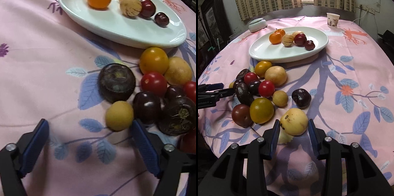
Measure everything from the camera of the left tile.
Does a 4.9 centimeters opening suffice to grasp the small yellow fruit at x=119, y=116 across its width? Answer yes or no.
yes
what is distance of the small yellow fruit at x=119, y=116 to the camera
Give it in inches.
4.4 inches
